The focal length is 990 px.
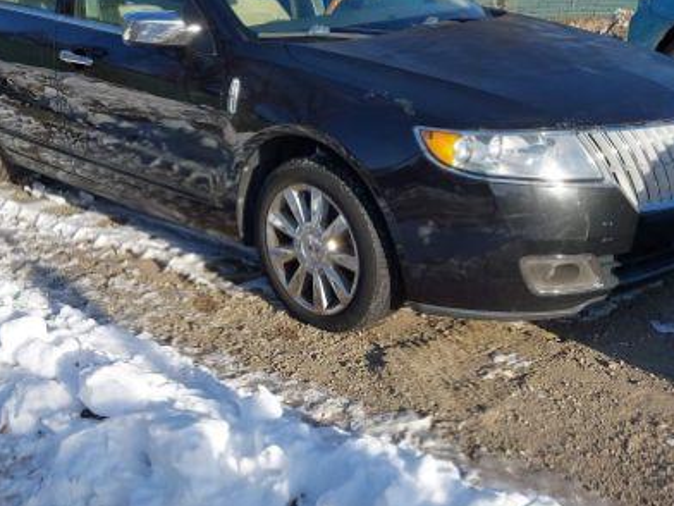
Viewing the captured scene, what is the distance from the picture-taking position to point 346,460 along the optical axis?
2960mm

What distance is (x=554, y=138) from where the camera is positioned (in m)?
3.44

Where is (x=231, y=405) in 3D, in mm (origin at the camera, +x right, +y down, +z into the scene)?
(-358, 514, 3353)

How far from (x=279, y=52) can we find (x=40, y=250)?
182 centimetres

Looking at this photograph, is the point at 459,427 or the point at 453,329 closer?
the point at 459,427

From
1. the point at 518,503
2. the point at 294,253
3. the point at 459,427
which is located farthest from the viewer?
the point at 294,253

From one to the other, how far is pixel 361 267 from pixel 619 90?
1185 mm

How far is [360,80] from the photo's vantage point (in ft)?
12.2

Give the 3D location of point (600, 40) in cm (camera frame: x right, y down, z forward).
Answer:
(119, -96, 444)

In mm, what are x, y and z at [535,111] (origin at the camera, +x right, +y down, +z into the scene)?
(703, -503, 3492)

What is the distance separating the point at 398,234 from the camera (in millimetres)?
3596

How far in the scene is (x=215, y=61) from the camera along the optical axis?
410 centimetres

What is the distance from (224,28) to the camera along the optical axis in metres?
4.12

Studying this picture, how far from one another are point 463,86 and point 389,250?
661 millimetres

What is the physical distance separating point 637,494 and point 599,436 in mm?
328

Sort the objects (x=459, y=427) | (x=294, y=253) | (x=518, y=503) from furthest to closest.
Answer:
(x=294, y=253), (x=459, y=427), (x=518, y=503)

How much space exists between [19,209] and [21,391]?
2.35 meters

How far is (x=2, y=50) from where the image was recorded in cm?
532

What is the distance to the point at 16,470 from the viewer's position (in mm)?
3107

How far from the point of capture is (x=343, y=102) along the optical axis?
3.68m

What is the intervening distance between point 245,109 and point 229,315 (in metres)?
0.89

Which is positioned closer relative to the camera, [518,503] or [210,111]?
[518,503]

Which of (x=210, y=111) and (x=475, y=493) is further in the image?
(x=210, y=111)
